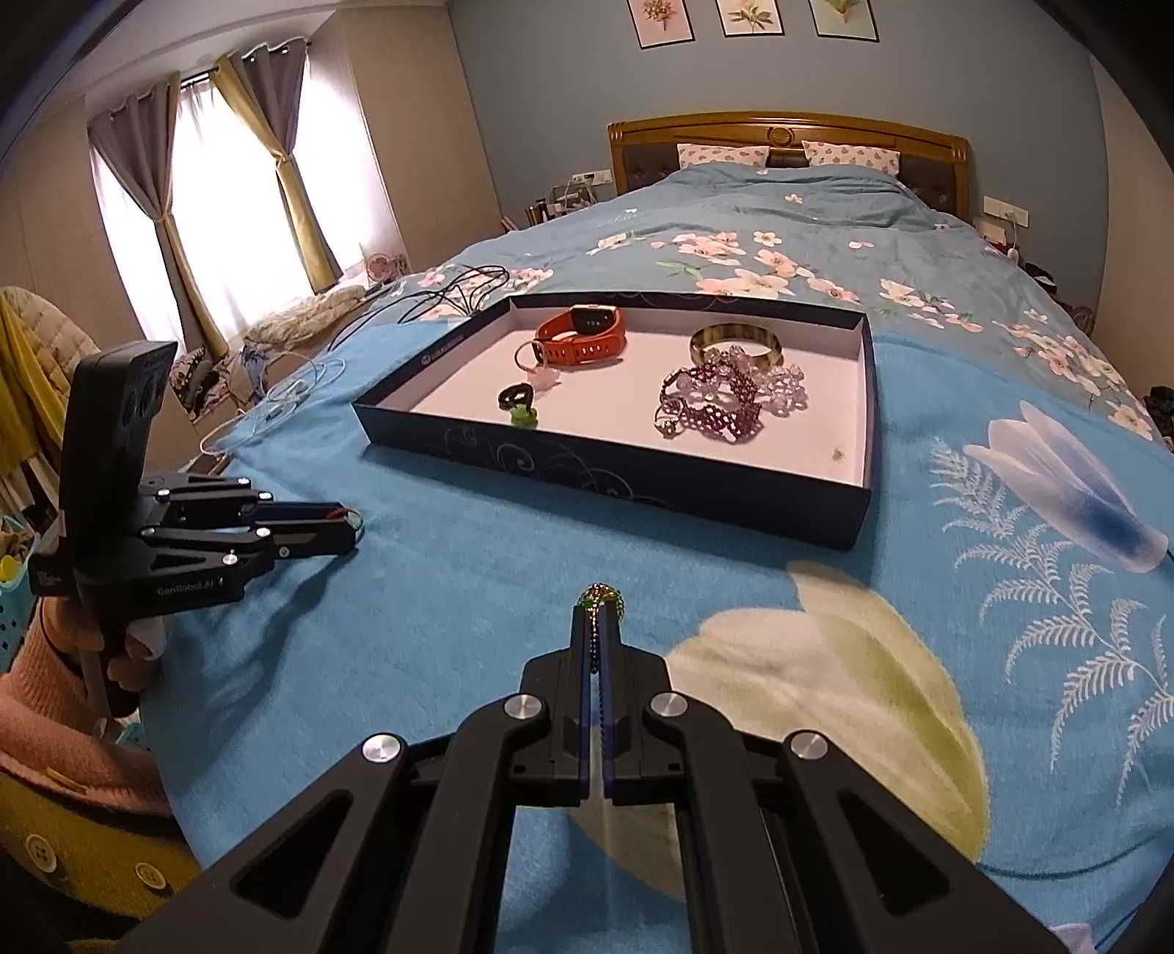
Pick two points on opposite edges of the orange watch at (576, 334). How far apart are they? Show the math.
Actual size ≈ 6.5 cm
Endpoints: (533, 343), (624, 326)
Size in the image = √((624 − 533)² + (343 − 326)²) = 93 px
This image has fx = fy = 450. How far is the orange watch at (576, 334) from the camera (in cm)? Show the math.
Depth = focal length × actual size ÷ size in the image = 450 × 6.5 ÷ 93 = 31.5 cm
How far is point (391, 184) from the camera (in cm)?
180.7
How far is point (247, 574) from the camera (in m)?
0.149
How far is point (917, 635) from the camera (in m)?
0.121
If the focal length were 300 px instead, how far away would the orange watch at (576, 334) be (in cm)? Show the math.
Depth = focal length × actual size ÷ size in the image = 300 × 6.5 ÷ 93 = 21.0 cm
